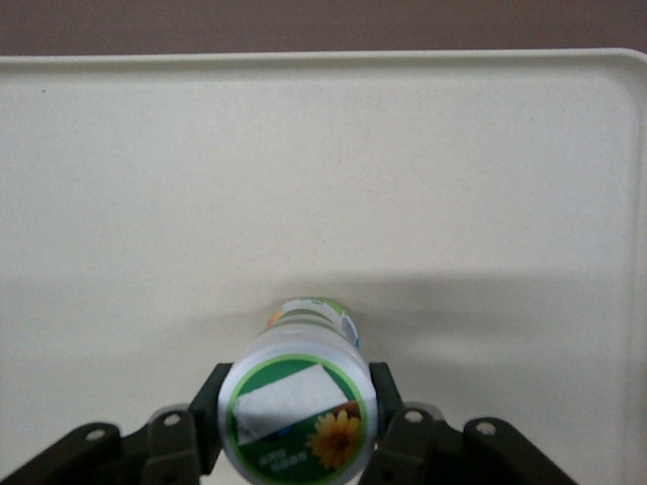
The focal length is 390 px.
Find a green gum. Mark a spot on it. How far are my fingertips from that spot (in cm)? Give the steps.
Where the fingertips would meet: at (303, 377), depth ≈ 15.5 cm
Green gum: at (300, 405), depth ≈ 12.5 cm
Forward = object depth − fingertip depth = 12.5 − 15.5 = -3.0 cm
Right of the fingertips ≈ 0.1 cm
Down from the fingertips ≈ -0.1 cm
Straight-line distance = √(forward² + right² + down²) = √((-3.0)² + 0.1² + (-0.1)²) = 3.0 cm
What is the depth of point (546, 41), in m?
0.203
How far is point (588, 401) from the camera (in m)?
0.214
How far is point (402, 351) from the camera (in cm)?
21.6
